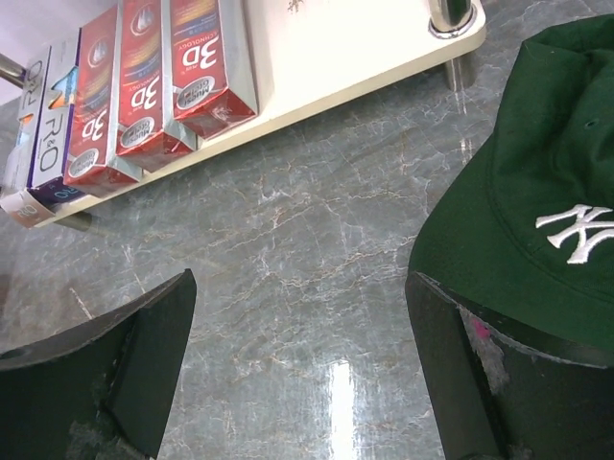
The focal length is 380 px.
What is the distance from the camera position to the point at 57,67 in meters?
0.41

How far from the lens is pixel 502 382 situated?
7.9cm

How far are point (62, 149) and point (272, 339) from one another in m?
0.27

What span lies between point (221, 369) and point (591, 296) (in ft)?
0.90

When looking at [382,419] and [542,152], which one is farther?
[382,419]

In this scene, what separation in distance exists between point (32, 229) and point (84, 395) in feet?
1.89

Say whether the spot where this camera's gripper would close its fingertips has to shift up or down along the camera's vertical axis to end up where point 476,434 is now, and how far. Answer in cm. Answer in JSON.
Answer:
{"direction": "down", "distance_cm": 2.9}

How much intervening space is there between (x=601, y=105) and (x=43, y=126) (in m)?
0.47

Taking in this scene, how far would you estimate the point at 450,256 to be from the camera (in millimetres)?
244

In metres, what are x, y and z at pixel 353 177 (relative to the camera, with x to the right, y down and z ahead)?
(0.042, -0.046, 0.325)

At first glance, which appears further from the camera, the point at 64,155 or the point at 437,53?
the point at 64,155

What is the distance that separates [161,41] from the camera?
33.0 centimetres

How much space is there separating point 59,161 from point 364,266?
29.9 cm

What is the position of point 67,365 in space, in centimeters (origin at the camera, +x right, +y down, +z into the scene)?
(-4.5, 2.5, 7.0)

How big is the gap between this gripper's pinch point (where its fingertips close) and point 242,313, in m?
0.20

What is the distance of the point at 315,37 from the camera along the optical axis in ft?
0.99

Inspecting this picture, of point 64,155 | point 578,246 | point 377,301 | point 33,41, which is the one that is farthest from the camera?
point 33,41

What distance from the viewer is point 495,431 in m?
0.08

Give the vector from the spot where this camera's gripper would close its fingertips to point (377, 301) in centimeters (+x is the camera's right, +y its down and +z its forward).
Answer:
(5.7, 3.3, 13.7)

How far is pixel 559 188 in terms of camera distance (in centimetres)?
20.8

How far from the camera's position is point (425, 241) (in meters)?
0.27

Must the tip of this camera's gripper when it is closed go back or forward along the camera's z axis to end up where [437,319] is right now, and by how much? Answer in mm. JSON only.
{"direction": "back", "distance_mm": 33}

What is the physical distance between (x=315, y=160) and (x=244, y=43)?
4.53 inches

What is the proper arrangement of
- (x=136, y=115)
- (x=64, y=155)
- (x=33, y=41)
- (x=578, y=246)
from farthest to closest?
(x=33, y=41) > (x=64, y=155) > (x=136, y=115) > (x=578, y=246)

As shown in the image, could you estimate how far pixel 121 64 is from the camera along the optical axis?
349 millimetres

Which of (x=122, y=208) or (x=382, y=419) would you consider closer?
(x=382, y=419)

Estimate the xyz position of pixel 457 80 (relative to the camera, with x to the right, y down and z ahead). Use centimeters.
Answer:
(11.9, -11.9, 29.2)
